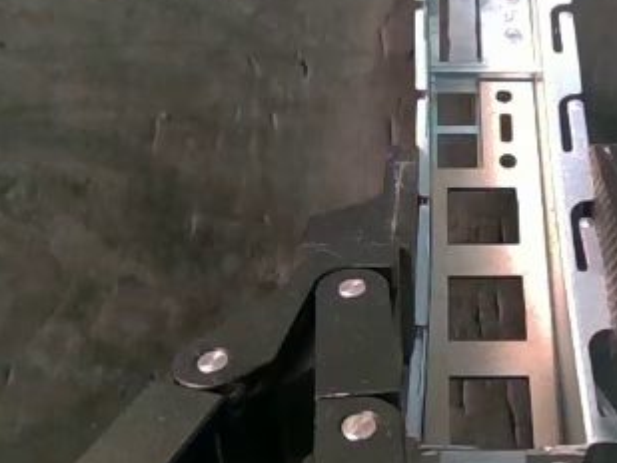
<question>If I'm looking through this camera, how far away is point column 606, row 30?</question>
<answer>235 millimetres.</answer>
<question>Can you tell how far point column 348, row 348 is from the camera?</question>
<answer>109 millimetres.</answer>
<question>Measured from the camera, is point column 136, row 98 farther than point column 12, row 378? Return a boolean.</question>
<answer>True</answer>
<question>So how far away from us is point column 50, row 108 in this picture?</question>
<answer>166 millimetres.</answer>
